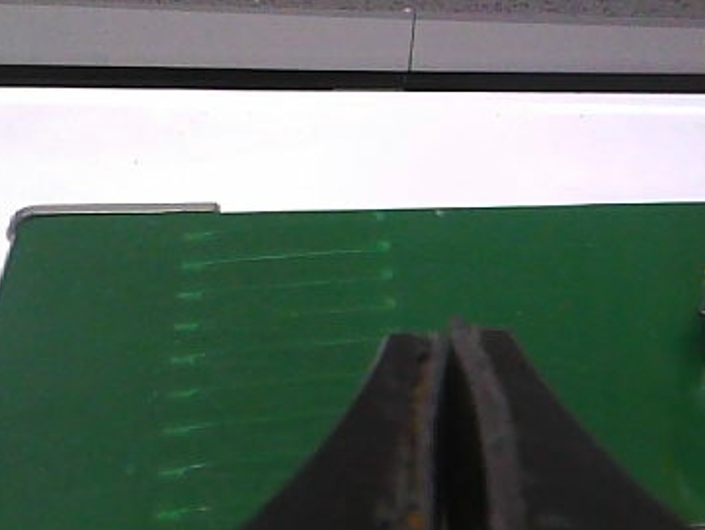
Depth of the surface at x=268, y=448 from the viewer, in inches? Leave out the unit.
12.7

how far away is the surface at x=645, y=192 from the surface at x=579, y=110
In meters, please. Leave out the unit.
0.079

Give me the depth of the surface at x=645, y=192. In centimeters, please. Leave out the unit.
51.9

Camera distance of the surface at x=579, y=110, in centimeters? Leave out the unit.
57.1

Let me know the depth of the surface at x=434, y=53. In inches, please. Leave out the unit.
22.5

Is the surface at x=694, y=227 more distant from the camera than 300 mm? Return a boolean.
True

